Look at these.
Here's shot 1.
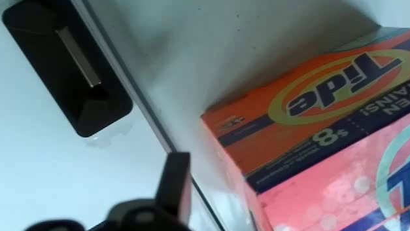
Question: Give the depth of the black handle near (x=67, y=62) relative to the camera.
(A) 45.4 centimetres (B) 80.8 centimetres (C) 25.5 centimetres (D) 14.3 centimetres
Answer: A

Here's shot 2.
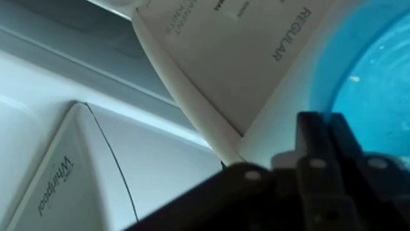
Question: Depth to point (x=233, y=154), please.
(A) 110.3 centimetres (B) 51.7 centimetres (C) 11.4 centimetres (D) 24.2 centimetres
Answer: D

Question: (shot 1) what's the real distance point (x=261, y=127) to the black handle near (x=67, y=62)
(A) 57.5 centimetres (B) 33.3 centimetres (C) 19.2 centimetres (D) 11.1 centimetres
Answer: C

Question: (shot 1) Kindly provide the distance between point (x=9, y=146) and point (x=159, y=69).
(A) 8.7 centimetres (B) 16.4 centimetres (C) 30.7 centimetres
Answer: B

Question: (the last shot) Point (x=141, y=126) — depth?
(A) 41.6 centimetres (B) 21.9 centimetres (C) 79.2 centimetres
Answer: A

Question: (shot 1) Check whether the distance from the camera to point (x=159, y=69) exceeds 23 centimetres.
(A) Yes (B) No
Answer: A

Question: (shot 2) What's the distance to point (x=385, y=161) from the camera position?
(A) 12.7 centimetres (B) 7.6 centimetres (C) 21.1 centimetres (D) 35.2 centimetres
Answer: A

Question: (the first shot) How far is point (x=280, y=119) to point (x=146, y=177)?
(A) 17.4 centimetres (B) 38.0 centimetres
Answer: A

